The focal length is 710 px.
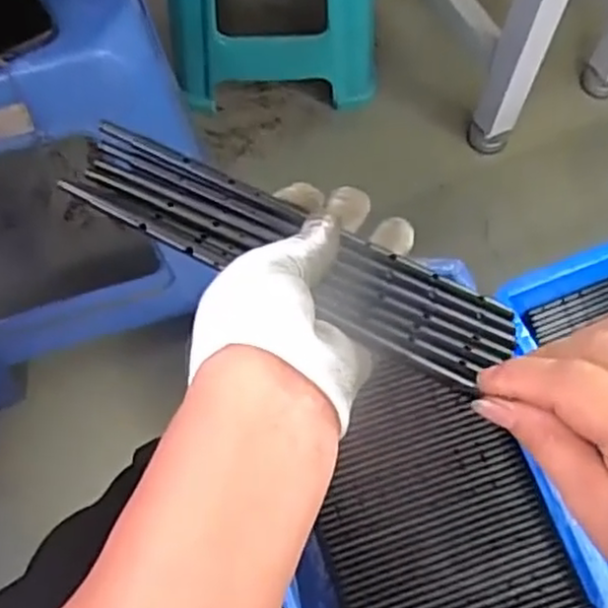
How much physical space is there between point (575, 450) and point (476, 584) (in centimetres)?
46.9

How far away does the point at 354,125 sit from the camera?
101.9cm

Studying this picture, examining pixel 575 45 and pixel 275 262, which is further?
pixel 575 45

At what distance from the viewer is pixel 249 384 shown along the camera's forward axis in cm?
26.6

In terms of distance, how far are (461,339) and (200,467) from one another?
15.1 centimetres

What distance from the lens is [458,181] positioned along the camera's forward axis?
97.5 cm

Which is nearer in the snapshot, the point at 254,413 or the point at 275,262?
the point at 254,413

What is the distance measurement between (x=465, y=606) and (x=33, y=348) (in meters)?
0.508

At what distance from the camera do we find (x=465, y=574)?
68.2 centimetres

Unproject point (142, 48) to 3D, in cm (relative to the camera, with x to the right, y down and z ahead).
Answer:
(-11.9, -18.6, 54.6)

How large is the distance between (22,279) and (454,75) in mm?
645

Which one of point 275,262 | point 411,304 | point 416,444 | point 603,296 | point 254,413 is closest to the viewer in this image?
point 254,413

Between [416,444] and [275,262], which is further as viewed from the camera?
[416,444]

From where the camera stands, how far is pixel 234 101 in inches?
41.23

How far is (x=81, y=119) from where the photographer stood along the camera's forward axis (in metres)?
0.547

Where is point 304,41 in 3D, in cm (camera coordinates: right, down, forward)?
(0.0, -32.7, 93.4)

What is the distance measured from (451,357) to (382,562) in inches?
16.62

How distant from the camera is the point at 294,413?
0.883ft

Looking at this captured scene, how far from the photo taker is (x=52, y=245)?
932mm

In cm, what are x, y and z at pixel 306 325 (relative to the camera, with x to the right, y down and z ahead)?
(0.1, 0.9, 29.5)

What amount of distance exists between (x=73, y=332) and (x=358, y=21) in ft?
1.688

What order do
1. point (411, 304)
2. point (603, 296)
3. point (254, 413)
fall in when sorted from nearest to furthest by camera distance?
point (254, 413) < point (411, 304) < point (603, 296)

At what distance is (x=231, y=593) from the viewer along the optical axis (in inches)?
9.69
